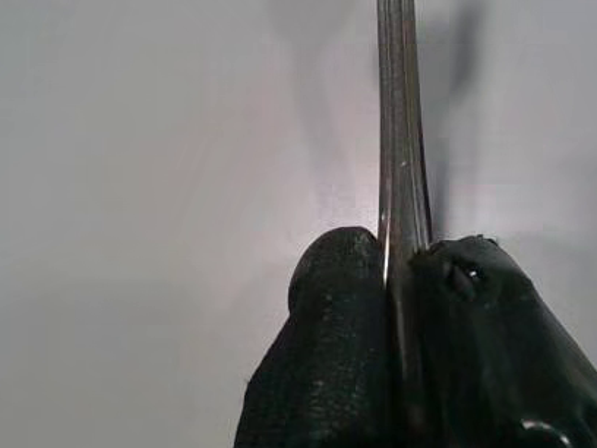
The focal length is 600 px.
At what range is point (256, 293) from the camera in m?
0.134

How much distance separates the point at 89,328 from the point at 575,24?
0.473 feet

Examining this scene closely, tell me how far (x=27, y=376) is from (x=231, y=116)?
0.265ft

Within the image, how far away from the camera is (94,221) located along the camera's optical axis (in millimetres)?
159

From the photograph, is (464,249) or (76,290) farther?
(76,290)

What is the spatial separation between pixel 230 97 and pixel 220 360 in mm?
77

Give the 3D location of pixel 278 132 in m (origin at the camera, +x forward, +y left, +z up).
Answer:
(0.159, 0.005, 0.024)

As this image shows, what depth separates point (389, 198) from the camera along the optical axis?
116 millimetres

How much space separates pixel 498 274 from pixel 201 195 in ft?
0.316

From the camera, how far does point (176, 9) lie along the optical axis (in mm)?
198

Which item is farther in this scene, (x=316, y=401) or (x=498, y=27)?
(x=498, y=27)

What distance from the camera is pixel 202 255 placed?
145 millimetres

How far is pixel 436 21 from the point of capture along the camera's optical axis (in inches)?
6.46

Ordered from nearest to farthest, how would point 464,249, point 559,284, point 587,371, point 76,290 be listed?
1. point 587,371
2. point 464,249
3. point 559,284
4. point 76,290

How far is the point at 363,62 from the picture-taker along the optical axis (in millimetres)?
163

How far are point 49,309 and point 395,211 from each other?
88 mm

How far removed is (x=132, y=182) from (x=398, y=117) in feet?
0.255

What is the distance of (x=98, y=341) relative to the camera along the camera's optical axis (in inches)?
5.53

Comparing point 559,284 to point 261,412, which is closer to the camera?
point 261,412

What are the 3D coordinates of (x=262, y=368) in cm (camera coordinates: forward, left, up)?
(7.0, 0.4, -1.7)

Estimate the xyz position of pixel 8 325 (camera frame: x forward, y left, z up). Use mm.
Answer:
(150, 69, -24)

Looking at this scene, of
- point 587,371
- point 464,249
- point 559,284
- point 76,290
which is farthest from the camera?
point 76,290

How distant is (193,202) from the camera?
0.505 feet
